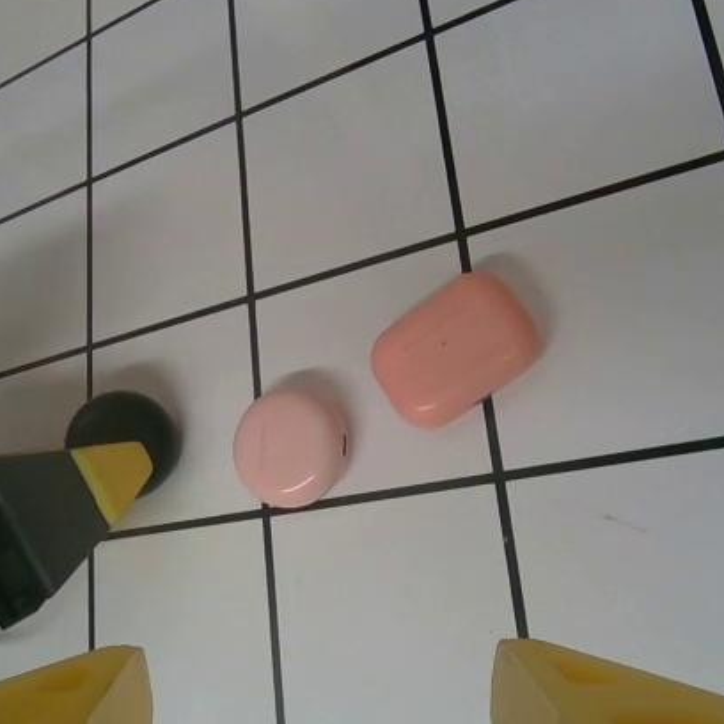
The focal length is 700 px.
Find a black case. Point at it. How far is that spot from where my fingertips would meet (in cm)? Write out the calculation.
Where the fingertips would meet: pixel (320, 679), depth ≈ 9.3 cm
Black case: pixel (102, 419), depth ≈ 31.7 cm
Ahead = object depth − fingertip depth = 31.7 − 9.3 = 22.4 cm
Right of the fingertips ≈ -9.4 cm
Down from the fingertips ≈ -3.5 cm
Straight-line distance = √(ahead² + right² + down²) = √(22.4² + (-9.4)² + (-3.5)²) = 24.5 cm
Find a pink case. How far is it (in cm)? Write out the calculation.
Location: (291, 446)
Edges: (291, 385), (291, 508)
Size in pixels = 508 − 385 = 123 px
Actual size ≈ 5.0 cm
Depth = focal length × actual size ÷ size in pixels = 700 × 5.0 ÷ 123 = 28.5 cm
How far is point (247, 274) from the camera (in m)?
0.330
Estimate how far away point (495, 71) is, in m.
0.291
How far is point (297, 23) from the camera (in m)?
0.346
